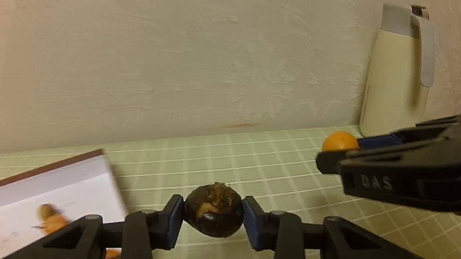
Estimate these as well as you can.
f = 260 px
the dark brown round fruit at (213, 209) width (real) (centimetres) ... 3.5
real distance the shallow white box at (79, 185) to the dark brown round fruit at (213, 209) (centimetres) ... 31.0
